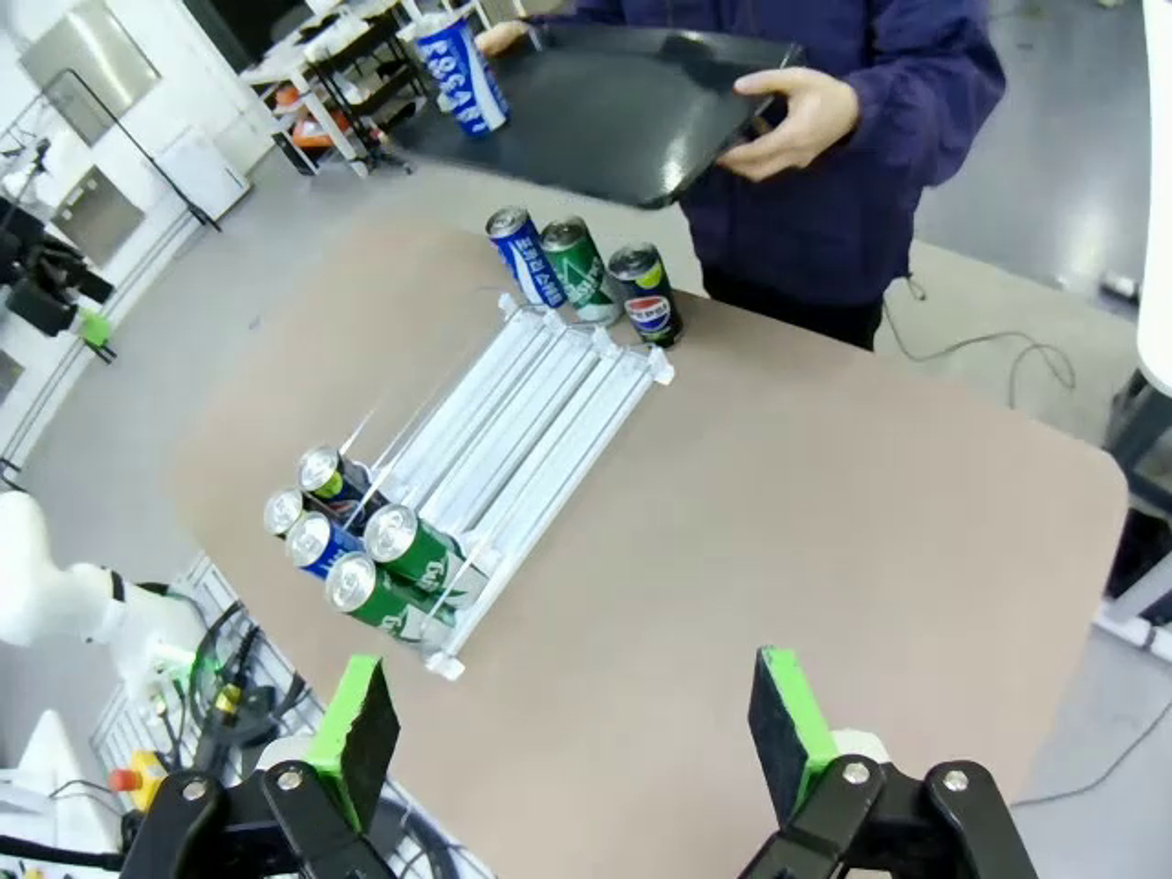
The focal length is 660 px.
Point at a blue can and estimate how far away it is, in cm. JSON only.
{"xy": [510, 227], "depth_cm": 68.3}
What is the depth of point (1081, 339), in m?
1.432
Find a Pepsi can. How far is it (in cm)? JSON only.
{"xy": [636, 266], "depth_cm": 61.3}
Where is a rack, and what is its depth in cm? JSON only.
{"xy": [495, 456], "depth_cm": 69.5}
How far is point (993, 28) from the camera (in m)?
2.203
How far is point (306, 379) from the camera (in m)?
0.895
